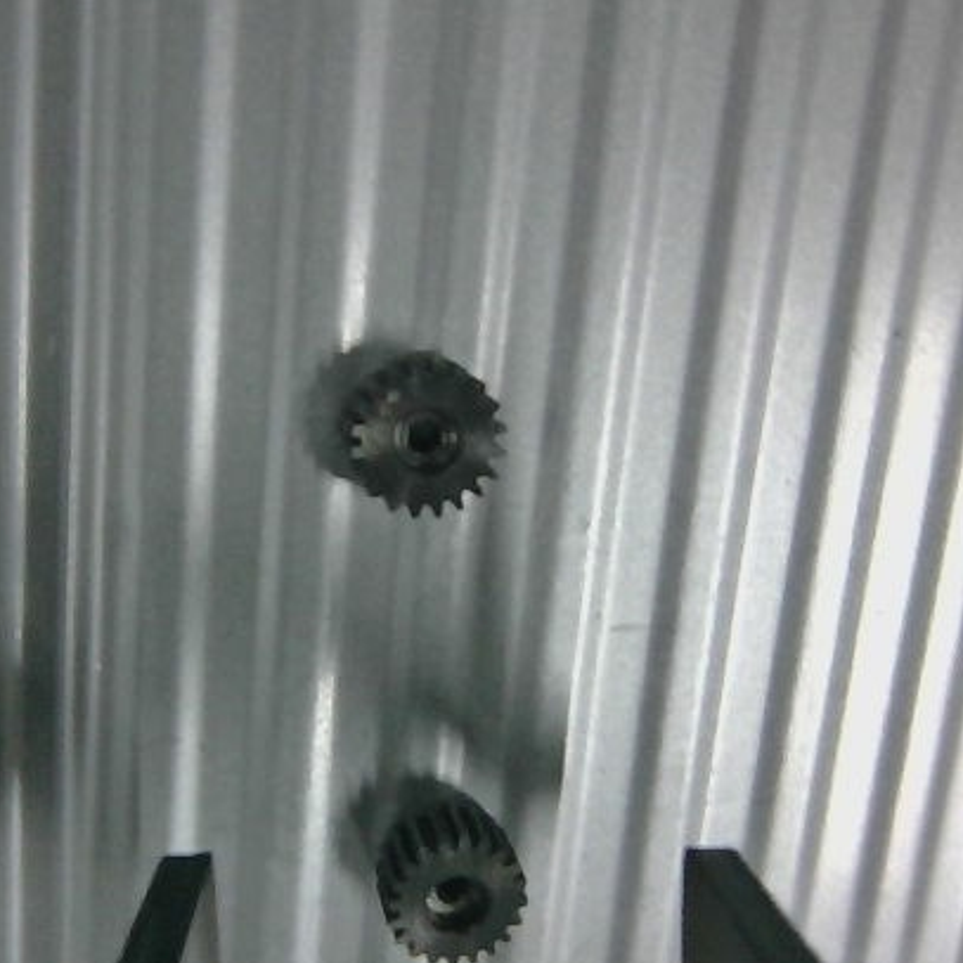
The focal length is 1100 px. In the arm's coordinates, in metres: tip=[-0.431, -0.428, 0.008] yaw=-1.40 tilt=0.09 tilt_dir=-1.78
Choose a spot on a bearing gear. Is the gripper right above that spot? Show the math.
Bearing gear: pixel (450, 883)
Where the gripper would land: (441, 888)
Gap right in the picture: about 0.002 m
Gap up in the picture: about -0.001 m
Picture right, in the arm's axes = (cos(yaw), sin(yaw)) = (cos(-1.40), sin(-1.40)) = (0.170, -0.985)
Picture up, in the arm's axes = (-sin(yaw), cos(yaw)) = (0.985, 0.170)
Move = gap right * picture right + gap up * picture up = 0.002 * (0.170, -0.985) + (-0.001) * (0.985, 0.170) = (-0.001, -0.002) m
New position = tip + move = (-0.431, -0.428) + (-0.001, -0.002) = (-0.432, -0.430) m
Length of the move = sqrt((-0.001)^2 + (-0.002)^2) = 0.002 m
Lined up (within 0.02 m)? 0.002 < 0.02, so yes
